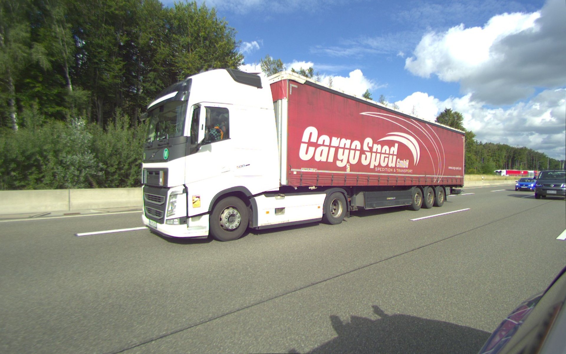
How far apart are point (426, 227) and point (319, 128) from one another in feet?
13.6

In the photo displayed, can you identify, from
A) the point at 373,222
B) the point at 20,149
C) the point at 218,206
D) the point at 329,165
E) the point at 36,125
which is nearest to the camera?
the point at 218,206

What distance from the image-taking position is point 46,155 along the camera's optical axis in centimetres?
2358

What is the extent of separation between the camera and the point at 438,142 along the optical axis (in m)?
13.9

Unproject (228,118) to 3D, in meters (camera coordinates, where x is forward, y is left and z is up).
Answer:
(6.15, 1.07, 1.11)

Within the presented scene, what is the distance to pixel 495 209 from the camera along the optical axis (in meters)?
12.8

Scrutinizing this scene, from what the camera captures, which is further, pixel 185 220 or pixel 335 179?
pixel 335 179

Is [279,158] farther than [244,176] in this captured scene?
Yes

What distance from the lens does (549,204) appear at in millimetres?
15406

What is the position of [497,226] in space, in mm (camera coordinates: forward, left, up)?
(8622, -6441, -1500)

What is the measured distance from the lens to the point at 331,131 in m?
8.68

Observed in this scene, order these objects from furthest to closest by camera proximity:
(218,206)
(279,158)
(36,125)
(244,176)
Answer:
(36,125) → (279,158) → (244,176) → (218,206)

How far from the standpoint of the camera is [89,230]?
7.58m

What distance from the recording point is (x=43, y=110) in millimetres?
27423

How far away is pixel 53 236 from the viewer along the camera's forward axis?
6791 mm

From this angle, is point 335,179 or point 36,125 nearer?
point 335,179

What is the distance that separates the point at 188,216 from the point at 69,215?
6454 mm

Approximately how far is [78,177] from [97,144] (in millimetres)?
4101

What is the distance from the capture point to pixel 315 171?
8.20 m

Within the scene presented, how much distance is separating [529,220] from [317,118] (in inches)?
323

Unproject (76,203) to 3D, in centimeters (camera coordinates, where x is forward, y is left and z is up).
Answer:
(1108, 767, -107)

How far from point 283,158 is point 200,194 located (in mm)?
2390

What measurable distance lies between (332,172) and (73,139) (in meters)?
22.1
